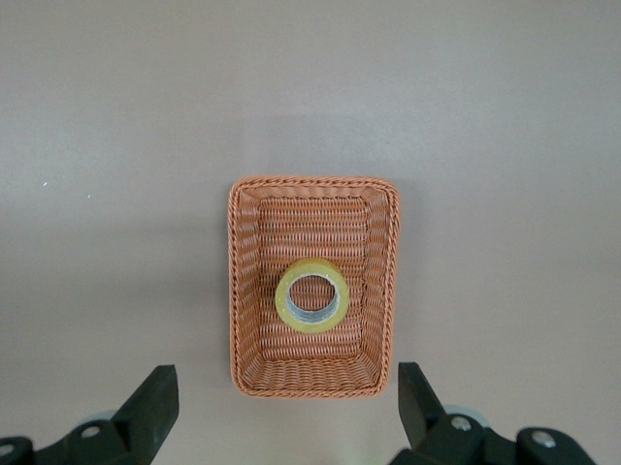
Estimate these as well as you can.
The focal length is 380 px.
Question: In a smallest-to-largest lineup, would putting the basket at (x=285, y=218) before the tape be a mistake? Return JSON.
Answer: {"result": "yes"}

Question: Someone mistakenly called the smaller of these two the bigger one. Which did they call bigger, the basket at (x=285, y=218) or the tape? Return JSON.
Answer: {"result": "the tape"}

